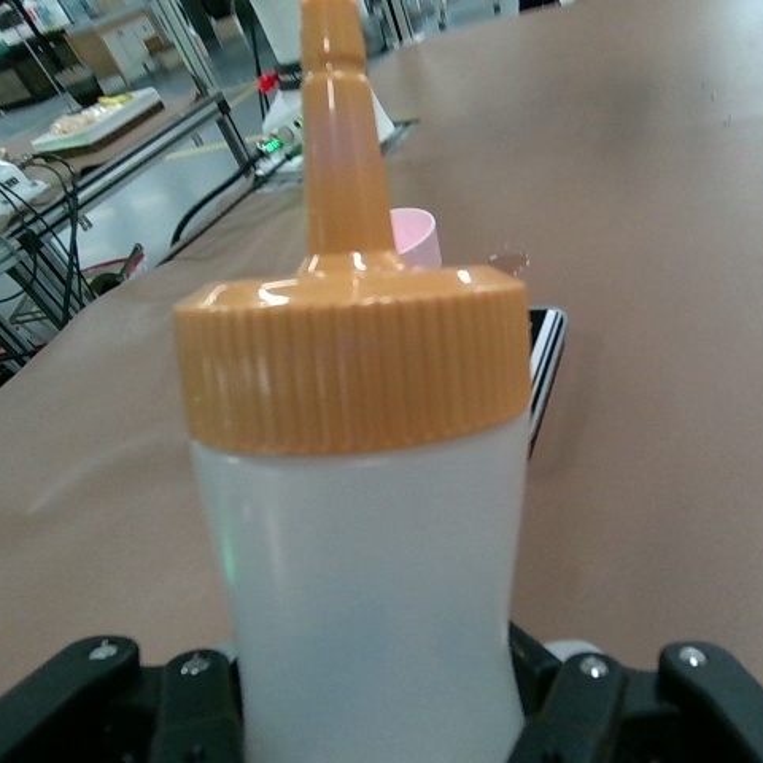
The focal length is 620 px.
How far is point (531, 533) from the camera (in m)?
0.353
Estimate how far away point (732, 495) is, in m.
0.335
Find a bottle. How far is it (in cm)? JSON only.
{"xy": [355, 388], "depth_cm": 8.1}
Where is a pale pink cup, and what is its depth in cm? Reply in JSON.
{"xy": [415, 234], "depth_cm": 40.8}
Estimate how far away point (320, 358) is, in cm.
8.0
